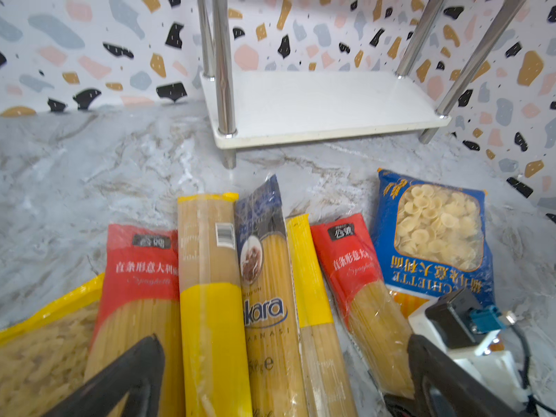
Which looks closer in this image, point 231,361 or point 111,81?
point 231,361

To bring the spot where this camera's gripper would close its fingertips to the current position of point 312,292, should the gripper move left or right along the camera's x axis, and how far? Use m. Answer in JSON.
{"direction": "right", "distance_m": 0.038}

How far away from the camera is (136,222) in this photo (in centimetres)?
33.6

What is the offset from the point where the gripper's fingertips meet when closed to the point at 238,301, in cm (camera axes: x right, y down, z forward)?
(-4.6, 3.6, 15.3)

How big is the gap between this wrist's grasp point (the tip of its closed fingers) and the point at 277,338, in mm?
137

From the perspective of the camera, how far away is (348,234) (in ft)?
1.043

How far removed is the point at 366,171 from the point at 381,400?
34.8 cm

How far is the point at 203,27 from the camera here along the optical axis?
39.9 cm

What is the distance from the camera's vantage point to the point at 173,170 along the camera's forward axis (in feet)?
1.319

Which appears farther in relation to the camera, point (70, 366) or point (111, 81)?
point (111, 81)

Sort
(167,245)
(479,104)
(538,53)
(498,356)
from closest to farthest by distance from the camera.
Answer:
(498,356) < (167,245) < (538,53) < (479,104)

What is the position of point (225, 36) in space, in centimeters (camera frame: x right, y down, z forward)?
(-5.9, -18.1, 27.8)

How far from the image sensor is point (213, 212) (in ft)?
1.045

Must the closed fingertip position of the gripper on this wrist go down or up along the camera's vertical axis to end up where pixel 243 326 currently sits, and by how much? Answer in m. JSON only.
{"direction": "down", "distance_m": 0.056}

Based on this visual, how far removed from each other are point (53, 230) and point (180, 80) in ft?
1.171

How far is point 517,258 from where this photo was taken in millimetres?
377

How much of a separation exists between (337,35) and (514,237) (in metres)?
0.561

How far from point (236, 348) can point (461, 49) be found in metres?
0.811

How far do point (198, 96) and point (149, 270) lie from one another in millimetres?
429

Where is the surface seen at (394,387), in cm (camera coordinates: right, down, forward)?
(12.2, 17.5, 22.8)

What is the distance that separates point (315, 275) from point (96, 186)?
342 mm

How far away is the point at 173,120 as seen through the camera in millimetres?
477

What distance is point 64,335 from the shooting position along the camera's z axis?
8.65 inches

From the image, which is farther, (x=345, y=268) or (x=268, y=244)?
(x=345, y=268)

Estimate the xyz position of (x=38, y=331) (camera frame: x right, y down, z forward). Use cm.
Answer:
(-21.6, 10.4, 22.1)

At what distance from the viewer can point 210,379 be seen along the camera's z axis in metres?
0.183

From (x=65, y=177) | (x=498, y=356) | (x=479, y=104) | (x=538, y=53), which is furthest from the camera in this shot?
(x=479, y=104)
